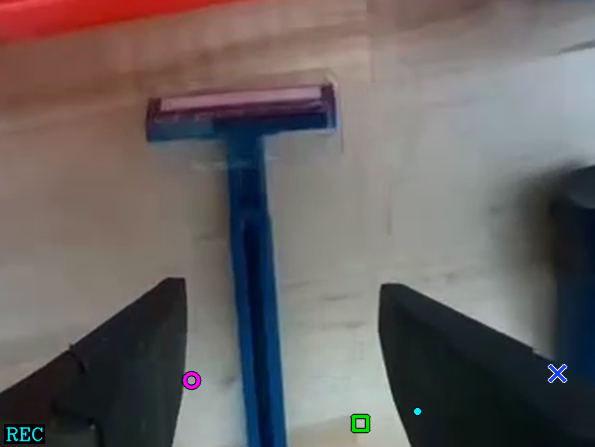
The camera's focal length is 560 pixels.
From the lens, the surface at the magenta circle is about 14.5 cm away.
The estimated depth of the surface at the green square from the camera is 16.3 cm.
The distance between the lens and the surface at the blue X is 7.4 cm.
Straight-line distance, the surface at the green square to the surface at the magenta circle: 5.1 cm.
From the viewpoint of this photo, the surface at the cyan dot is 9.2 cm away.
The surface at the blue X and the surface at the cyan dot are 2.5 cm apart.
